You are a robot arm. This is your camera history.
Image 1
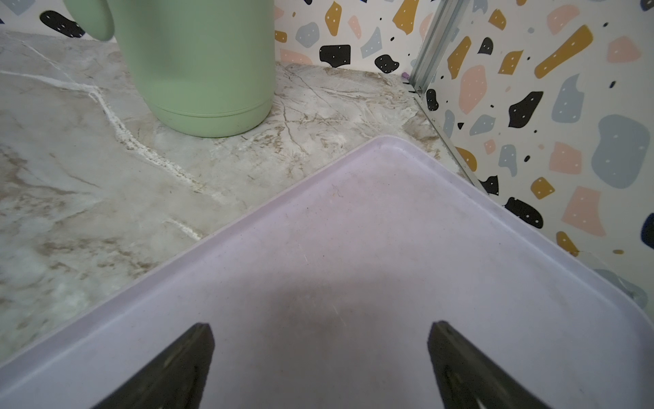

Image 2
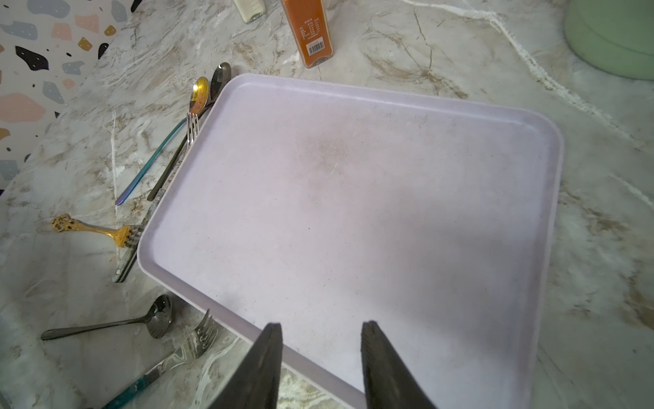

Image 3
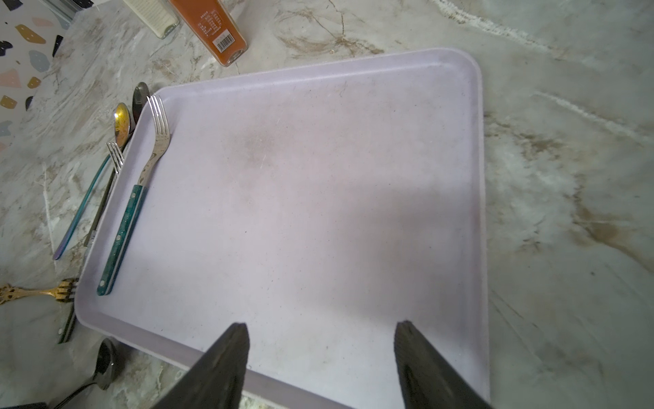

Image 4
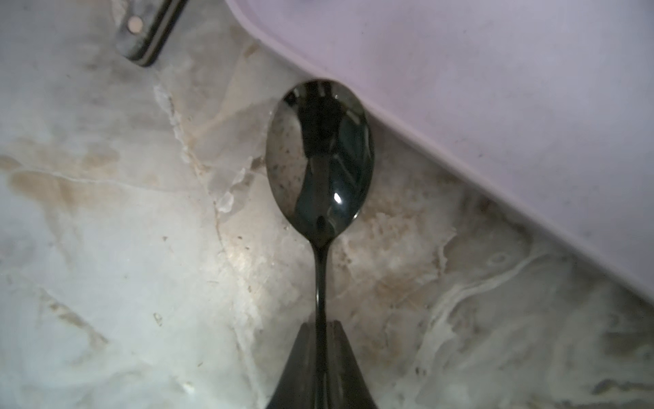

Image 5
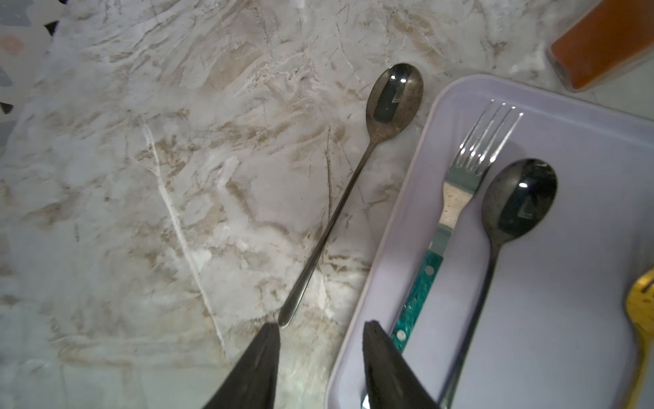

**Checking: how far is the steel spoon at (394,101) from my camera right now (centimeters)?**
17

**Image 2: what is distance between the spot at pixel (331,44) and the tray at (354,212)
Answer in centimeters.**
21

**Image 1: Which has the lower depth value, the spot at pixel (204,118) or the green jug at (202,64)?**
green jug at (202,64)

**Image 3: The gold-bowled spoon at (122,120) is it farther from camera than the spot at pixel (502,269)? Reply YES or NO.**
YES

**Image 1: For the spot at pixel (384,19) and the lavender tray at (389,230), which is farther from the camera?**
spot at pixel (384,19)

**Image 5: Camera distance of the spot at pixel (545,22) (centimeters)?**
18

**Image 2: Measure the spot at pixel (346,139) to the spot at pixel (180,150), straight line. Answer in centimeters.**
23

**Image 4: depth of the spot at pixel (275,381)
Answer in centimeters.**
10

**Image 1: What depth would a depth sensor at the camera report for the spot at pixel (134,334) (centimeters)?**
13

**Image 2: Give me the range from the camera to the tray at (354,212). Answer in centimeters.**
23

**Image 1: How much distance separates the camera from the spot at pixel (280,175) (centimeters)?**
22

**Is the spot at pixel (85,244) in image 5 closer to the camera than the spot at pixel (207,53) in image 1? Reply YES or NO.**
NO

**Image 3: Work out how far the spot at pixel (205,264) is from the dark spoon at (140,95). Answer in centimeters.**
25

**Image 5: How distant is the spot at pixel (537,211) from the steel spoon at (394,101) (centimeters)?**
12

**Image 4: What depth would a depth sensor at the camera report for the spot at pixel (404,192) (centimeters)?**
9

